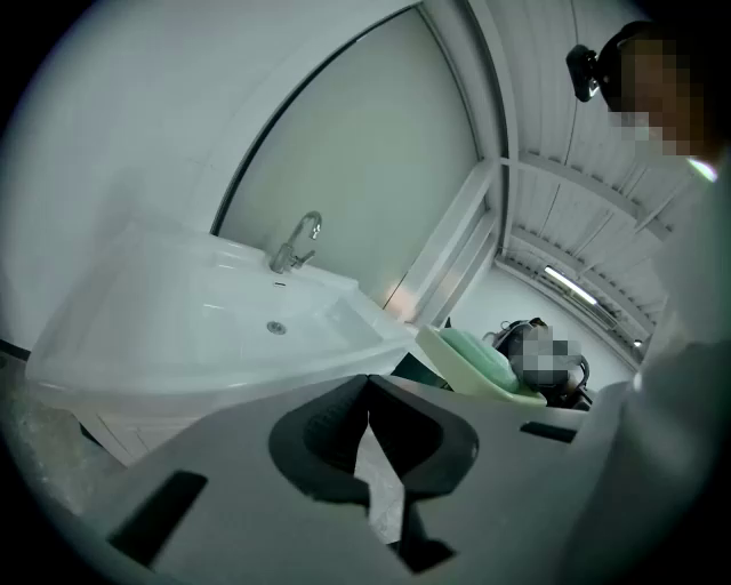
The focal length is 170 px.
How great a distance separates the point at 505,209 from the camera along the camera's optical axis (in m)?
2.094

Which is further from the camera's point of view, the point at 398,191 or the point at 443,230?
the point at 443,230

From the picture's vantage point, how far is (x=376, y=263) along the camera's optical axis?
1259 millimetres

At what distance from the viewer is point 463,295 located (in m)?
2.970

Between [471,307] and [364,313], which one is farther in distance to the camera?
[471,307]

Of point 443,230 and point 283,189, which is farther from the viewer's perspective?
point 443,230

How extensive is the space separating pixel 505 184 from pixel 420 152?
172.9 cm

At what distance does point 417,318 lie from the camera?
8.107 ft

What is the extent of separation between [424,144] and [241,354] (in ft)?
4.751

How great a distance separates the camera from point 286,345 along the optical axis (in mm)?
513

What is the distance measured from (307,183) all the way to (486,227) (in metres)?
2.510

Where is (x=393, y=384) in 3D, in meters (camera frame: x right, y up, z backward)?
(0.016, -0.053, -0.091)

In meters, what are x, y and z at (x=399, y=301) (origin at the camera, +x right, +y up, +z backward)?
(0.336, -0.087, -1.694)

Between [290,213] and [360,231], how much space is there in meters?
0.432

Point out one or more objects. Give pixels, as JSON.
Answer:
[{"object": "dish", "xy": [481, 363]}]

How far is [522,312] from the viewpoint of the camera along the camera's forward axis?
10.266ft

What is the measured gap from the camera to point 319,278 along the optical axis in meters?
0.806

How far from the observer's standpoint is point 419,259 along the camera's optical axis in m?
1.610
